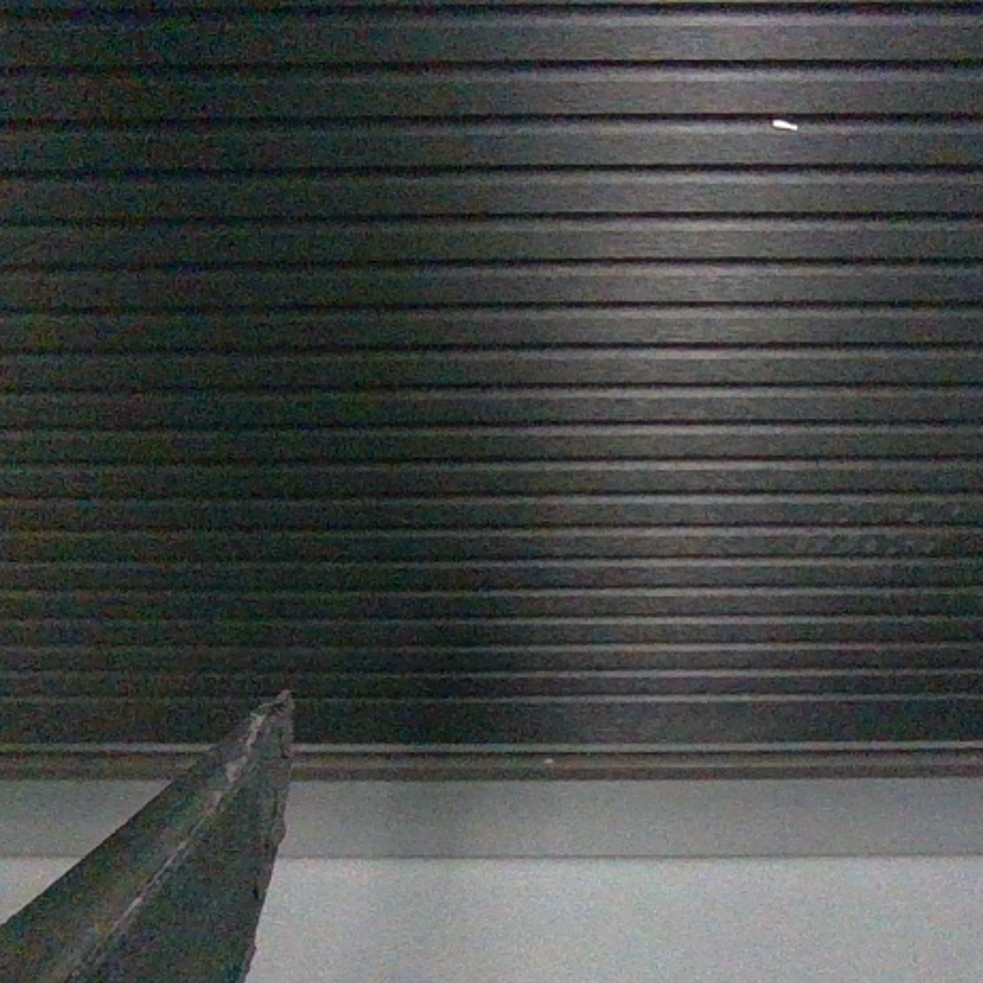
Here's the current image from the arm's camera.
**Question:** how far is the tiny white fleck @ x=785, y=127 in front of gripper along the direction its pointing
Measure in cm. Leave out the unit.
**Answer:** 37.4

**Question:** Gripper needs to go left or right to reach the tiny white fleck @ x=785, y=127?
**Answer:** right

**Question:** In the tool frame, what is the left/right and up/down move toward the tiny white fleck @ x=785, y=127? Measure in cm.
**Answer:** 9.5 to the right; 3.3 up

